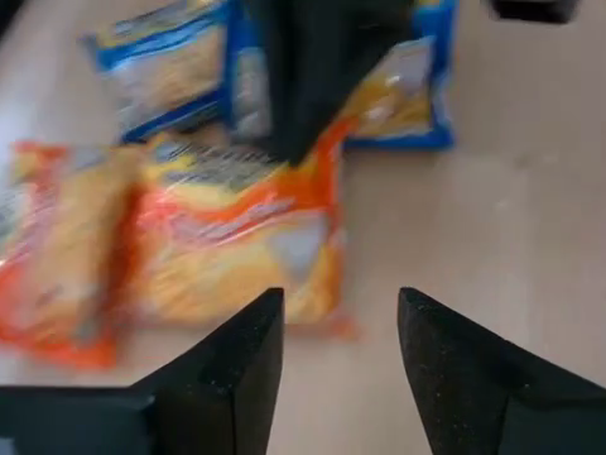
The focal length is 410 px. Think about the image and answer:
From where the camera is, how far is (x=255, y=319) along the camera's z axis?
0.084 m

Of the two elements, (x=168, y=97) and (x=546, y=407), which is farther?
(x=168, y=97)

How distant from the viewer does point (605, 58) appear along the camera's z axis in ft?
0.782

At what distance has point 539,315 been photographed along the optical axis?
0.195 m

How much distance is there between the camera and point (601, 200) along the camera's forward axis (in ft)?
0.672

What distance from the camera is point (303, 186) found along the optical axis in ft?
0.653

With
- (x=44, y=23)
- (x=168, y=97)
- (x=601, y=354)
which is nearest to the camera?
(x=601, y=354)

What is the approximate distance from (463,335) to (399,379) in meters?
0.138

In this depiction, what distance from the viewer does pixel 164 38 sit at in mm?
281

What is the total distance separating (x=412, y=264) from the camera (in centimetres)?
22.2

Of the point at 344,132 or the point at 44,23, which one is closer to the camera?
the point at 344,132

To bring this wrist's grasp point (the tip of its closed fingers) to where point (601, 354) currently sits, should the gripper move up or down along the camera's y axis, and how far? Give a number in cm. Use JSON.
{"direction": "down", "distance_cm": 3.7}

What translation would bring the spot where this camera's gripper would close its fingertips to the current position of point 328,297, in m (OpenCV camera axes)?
(0.002, 0.013, 0.083)

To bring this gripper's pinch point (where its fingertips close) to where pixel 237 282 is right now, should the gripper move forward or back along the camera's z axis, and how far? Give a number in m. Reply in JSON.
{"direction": "forward", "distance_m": 0.092}

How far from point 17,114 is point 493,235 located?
1.370 feet

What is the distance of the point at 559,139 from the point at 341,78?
13.6 cm

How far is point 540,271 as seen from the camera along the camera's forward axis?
0.200 meters

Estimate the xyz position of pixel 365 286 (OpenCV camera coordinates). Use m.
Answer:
(0.034, 0.032, 0.225)

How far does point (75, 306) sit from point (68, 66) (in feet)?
0.913

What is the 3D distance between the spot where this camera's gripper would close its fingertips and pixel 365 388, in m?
0.114

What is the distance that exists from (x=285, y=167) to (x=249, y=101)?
0.231 ft

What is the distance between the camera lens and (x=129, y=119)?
28.2cm

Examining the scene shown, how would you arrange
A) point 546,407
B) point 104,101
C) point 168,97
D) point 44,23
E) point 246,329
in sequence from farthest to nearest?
point 44,23, point 104,101, point 168,97, point 246,329, point 546,407

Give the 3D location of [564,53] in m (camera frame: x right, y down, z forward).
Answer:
(0.159, -0.105, 0.247)

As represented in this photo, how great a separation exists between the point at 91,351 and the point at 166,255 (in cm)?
7.0

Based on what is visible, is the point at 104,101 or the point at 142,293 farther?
the point at 104,101

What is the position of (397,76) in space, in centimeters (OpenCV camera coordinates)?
(5.1, -8.1, 22.1)
